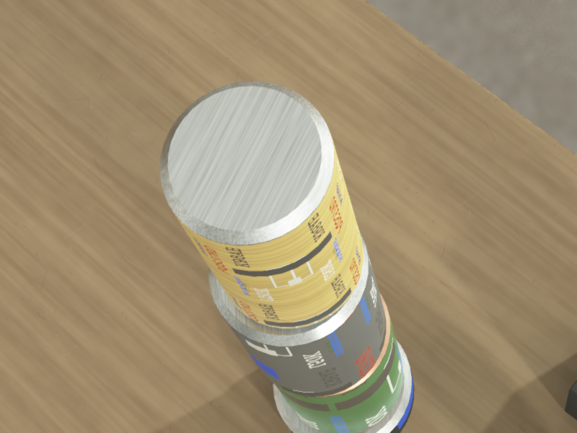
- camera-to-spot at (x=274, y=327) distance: 59.1 cm
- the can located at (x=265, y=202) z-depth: 48.4 cm
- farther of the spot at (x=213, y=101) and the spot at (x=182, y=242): The spot at (x=182, y=242)
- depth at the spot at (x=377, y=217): 87.9 cm
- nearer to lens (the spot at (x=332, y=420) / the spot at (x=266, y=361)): The spot at (x=266, y=361)
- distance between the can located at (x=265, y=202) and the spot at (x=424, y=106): 43.5 cm
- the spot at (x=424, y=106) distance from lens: 90.1 cm
